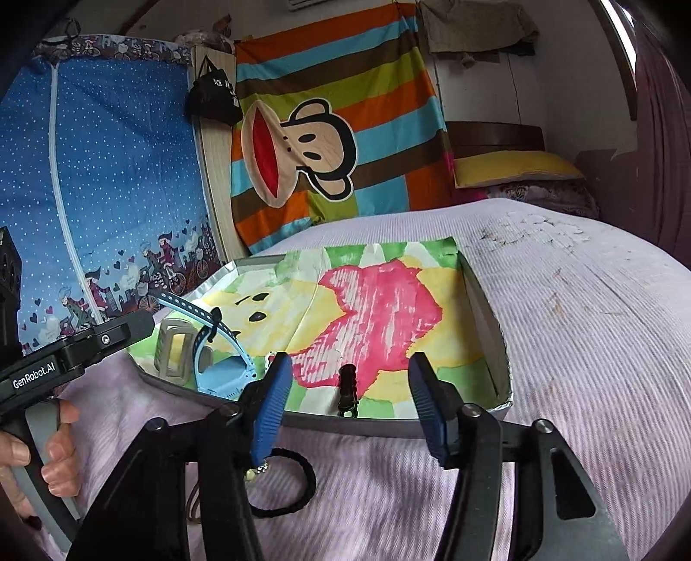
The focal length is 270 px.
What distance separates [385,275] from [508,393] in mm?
220

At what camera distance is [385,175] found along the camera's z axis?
4.463 ft

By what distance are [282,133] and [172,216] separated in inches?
31.19

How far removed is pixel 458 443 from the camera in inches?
2.56

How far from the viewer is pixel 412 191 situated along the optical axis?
4.305ft

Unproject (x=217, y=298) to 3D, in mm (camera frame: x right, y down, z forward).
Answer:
(-190, 10, 357)

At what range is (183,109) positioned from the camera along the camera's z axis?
0.88 metres

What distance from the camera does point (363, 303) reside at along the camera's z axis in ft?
1.00

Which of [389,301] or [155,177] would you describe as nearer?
[389,301]

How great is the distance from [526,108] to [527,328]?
1.77 meters

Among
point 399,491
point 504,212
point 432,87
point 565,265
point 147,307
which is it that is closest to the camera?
point 399,491

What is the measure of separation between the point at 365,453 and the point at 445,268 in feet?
0.78

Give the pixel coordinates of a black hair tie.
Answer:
[285,483]

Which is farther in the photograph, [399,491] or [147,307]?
[147,307]

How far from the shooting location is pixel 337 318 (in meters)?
0.29

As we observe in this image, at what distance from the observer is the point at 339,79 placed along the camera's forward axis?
1.26 metres

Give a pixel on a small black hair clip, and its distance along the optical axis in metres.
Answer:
(348,389), 0.195 metres

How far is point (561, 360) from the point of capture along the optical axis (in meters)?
0.15

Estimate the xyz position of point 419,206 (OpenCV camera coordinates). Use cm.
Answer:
(37.5, -44.0, 129.7)

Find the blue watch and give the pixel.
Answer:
(216, 358)
